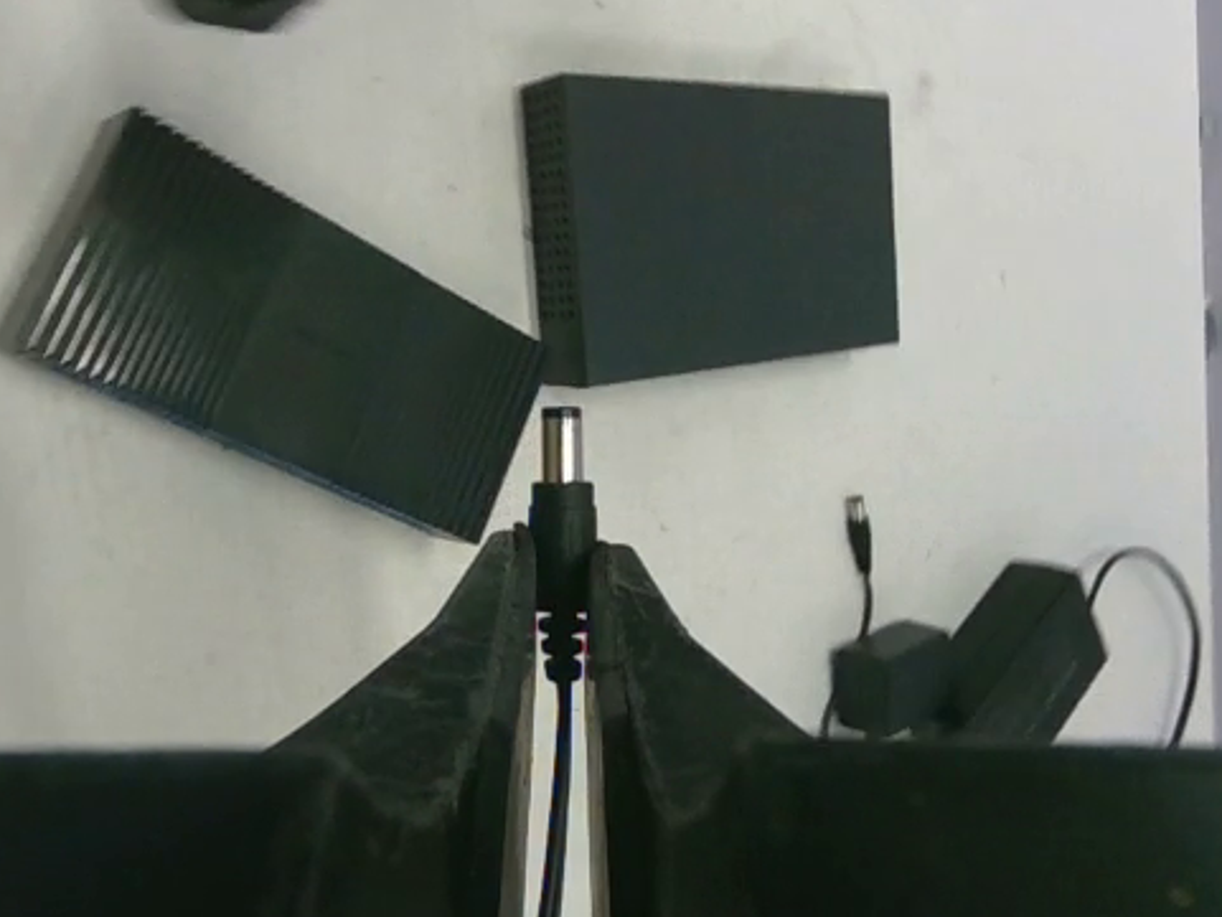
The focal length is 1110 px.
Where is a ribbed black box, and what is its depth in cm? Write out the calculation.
Location: (212, 306)
Edge pixels: (60, 224), (517, 441)
Apparent span = sqrt((517 - 60)**2 + (441 - 224)**2) = 506 px
Actual span ~ 13.9 cm
Distance from the camera = focal length * actual span / apparent span = 1110 * 13.9 / 506 = 30.5 cm
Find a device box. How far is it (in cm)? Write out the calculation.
Location: (712, 207)
Edge pixels: (703, 85), (717, 367)
Apparent span = sqrt((717 - 703)**2 + (367 - 85)**2) = 282 px
Actual span ~ 9.7 cm
Distance from the camera = focal length * actual span / apparent span = 1110 * 9.7 / 282 = 38.2 cm
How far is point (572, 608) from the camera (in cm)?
13.6
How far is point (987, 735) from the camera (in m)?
0.478
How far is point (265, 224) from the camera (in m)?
0.288
